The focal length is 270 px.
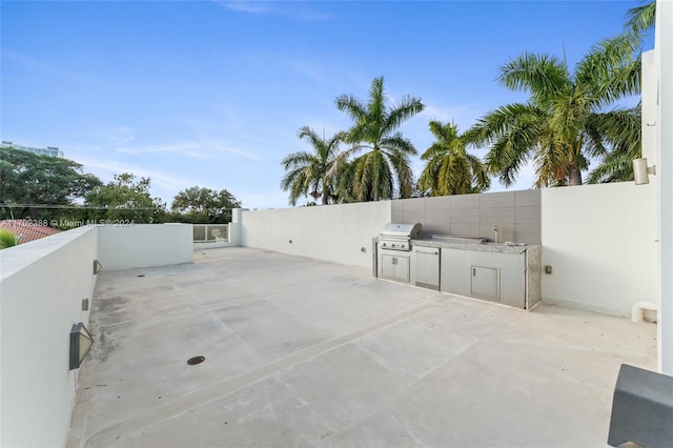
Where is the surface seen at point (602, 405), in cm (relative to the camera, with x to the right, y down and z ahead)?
(208, 142, 213)

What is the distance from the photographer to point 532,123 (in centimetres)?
705

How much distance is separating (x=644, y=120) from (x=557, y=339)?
158 inches

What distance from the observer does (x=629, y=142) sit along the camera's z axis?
625cm

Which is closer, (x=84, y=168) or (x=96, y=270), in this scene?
(x=96, y=270)

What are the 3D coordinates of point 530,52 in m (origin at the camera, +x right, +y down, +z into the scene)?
(4.88, -4.32, 6.83)

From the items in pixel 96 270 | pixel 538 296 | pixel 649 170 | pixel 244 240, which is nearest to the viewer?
pixel 649 170

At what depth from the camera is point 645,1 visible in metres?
5.99

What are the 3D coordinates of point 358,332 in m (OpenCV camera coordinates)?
(0.28, 1.41, 3.51)

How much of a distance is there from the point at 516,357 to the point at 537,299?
7.43 feet

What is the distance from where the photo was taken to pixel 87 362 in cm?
282

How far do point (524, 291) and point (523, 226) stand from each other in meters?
1.29

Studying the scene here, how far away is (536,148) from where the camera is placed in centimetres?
729

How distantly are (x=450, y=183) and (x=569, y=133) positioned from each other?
12.1ft

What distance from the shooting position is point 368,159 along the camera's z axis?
1027 cm

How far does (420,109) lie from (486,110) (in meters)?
3.14

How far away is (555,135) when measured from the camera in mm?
6570

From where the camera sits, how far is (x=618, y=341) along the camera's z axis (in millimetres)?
3215

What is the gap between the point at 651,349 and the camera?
9.84ft

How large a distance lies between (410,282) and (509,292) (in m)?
1.90

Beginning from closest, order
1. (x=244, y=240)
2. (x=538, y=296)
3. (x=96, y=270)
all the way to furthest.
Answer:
(x=538, y=296)
(x=96, y=270)
(x=244, y=240)
